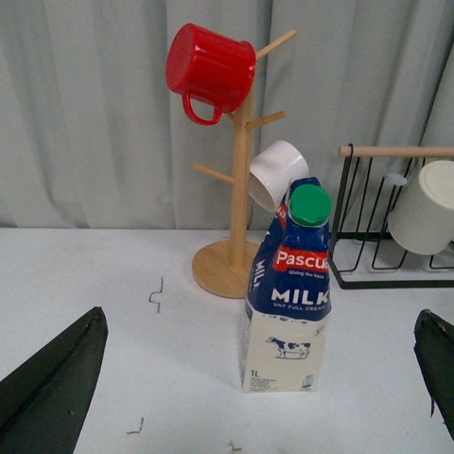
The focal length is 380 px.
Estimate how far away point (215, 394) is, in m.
0.373
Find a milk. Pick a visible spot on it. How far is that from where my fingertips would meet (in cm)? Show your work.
Where the fingertips would meet: at (252, 312), depth: about 10.2 cm
Milk: at (288, 303), depth: about 29.8 cm
Forward = object depth - fingertip depth = 29.8 - 10.2 = 19.6 cm
Right of the fingertips: about 4.5 cm
Down from the fingertips: about 3.4 cm
Distance = sqrt(forward^2 + right^2 + down^2) = sqrt(19.6^2 + 4.5^2 + 3.4^2) = 20.4 cm
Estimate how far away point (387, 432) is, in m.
0.343
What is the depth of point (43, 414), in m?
0.071
